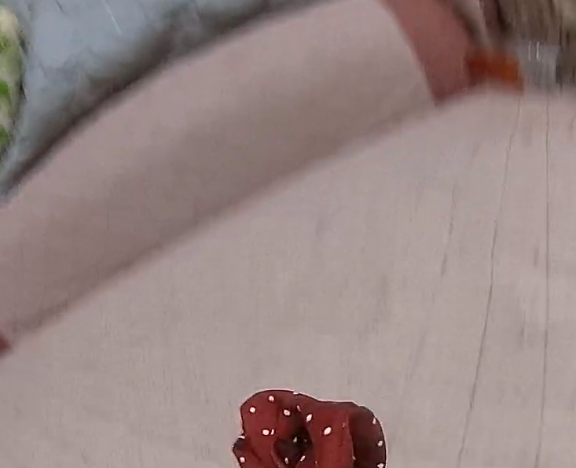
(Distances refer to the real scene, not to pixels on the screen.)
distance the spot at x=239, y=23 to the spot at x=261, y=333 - 418 mm.
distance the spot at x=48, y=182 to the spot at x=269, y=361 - 408 mm.
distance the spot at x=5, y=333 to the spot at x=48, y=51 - 360 mm.
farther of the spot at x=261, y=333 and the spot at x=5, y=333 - The spot at x=5, y=333.
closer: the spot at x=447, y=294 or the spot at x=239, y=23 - The spot at x=447, y=294.
